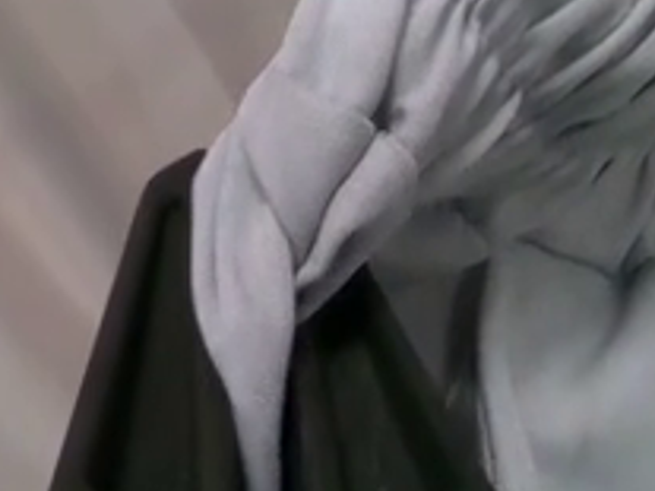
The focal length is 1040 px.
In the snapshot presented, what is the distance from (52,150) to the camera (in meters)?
1.111

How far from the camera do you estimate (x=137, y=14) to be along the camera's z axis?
1.087m

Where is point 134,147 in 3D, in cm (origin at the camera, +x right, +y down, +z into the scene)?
(-22.2, -11.1, 114.3)

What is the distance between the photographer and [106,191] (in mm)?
1152

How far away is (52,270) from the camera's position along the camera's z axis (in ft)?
3.844

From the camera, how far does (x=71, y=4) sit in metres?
1.055

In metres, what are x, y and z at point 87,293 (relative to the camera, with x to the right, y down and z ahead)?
(-0.290, 0.058, 1.195)

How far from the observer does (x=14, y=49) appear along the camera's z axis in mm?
1049

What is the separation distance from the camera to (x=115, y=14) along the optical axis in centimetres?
107.8

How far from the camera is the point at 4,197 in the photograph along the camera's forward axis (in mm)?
1111

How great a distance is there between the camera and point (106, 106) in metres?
1.114
